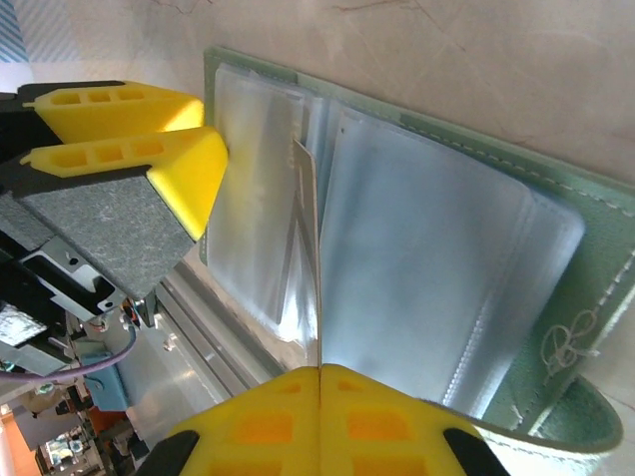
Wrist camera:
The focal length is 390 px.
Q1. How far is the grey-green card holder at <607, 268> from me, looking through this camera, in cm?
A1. 7.5 cm.

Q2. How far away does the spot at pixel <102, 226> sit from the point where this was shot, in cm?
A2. 12.5 cm.

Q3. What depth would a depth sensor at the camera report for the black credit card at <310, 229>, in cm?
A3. 12.4 cm.

